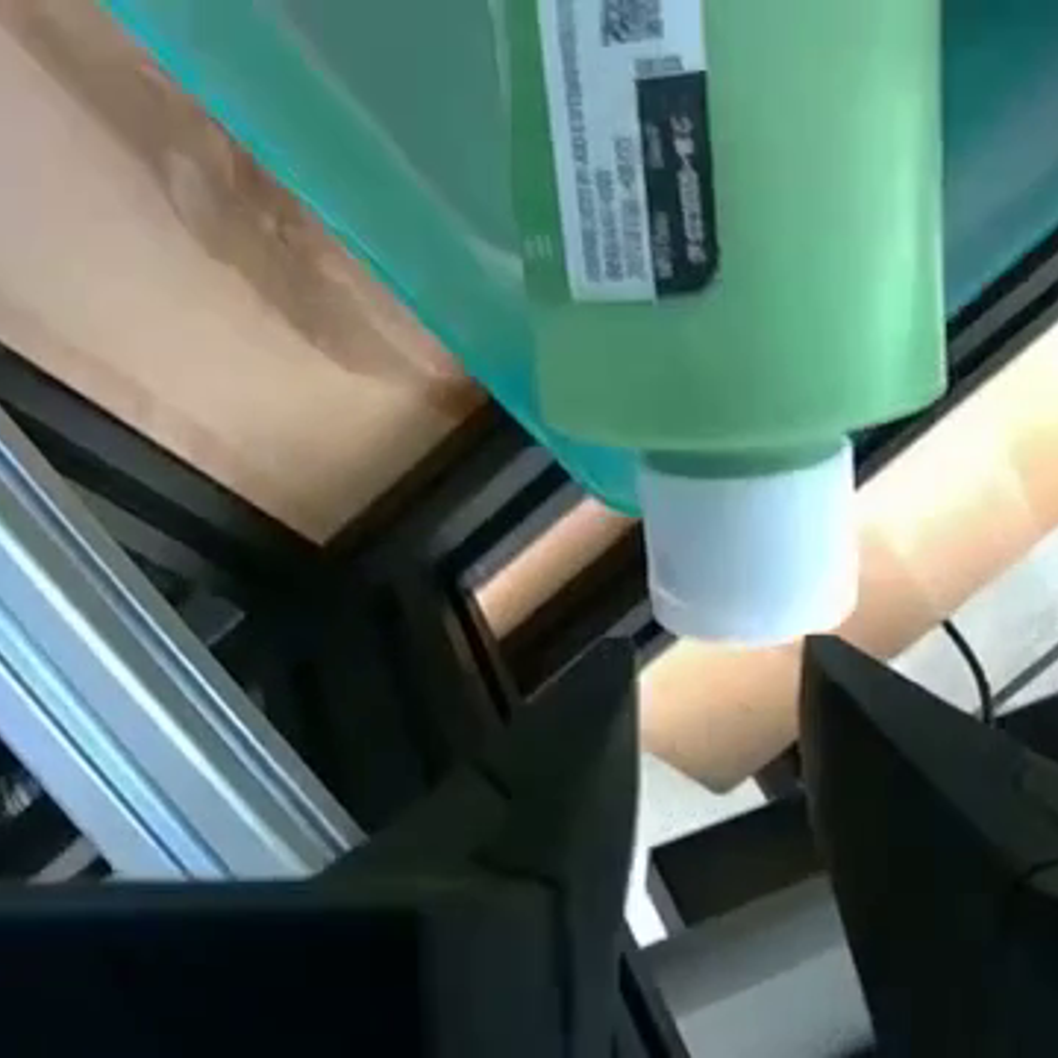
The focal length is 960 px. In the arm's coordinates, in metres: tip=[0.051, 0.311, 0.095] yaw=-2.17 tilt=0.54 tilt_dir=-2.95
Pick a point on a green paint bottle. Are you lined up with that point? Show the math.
Green paint bottle: pixel (724, 204)
Going straight down, the gripper lands at: (703, 627)
Gap right in the picture ≈ 0.005 m
Gap up in the picture ≈ 0.048 m
Picture right, in the arm's axes = (cos(yaw), sin(yaw)) = (cos(-2.17), sin(-2.17)) = (-0.564, -0.826)
Picture up, in the arm's axes = (-sin(yaw), cos(yaw)) = (0.826, -0.564)
Move = gap right · picture right + gap up · picture up = 0.005 · (-0.564, -0.826) + 0.048 · (0.826, -0.564) = (0.037, -0.031) m
Goal = tip + move = (0.051, 0.311) + (0.037, -0.031) = (0.088, 0.280) m
Length of the move = √(0.037² + (-0.031)²) = 0.048 m
Lined up (within 0.02 m)? 0.048 ≥ 0.02, so no
